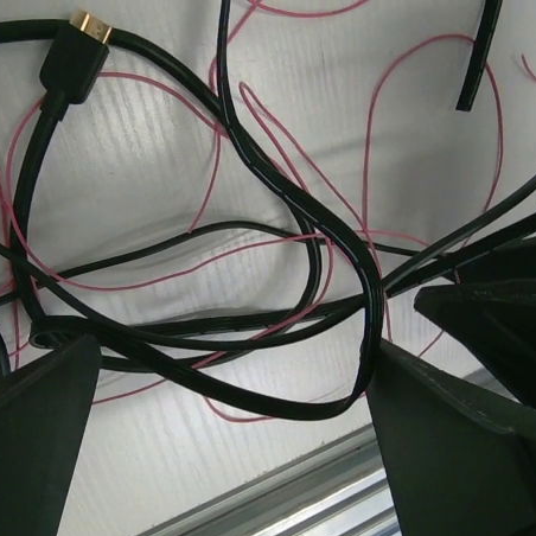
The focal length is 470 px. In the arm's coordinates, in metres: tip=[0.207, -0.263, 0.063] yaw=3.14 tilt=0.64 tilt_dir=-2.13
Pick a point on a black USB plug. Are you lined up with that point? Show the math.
Black USB plug: pixel (78, 52)
Spot straight below the gripper: (181, 290)
Error right in the image ≈ -0.033 m
Error up in the image ≈ 0.088 m
Image right, in the arm's axes = (cos(yaw), sin(yaw)) = (cos(3.14), sin(3.14)) = (-1.000, 0.002)
Image up, in the arm's axes = (-sin(yaw), cos(yaw)) = (-0.002, -1.000)
Move = error right × image right + error up × image up = -0.033 × (-1.000, 0.002) + 0.088 × (-0.002, -1.000) = (0.033, -0.088) m
Goal = tip + move = (0.207, -0.263) + (0.033, -0.088) = (0.240, -0.351) m
Distance to move = √(0.033² + (-0.088)²) = 0.094 m
Lined up (within 0.02 m)? 0.094 ≥ 0.02, so no
